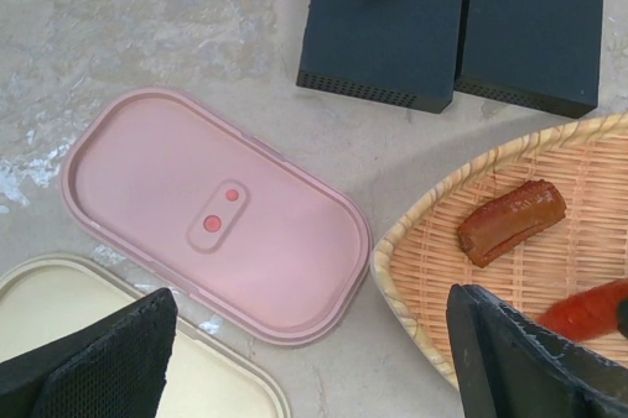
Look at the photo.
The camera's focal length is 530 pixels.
In the direction the gripper is pointing, how far off is the wicker tray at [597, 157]?
[a] 285 millimeters
[b] 110 millimeters
[c] 178 millimeters
[d] 69 millimeters
c

The wicker tray, left or right of the fingertips, and how much?
[a] right by 174 millimeters
[b] left by 174 millimeters
a

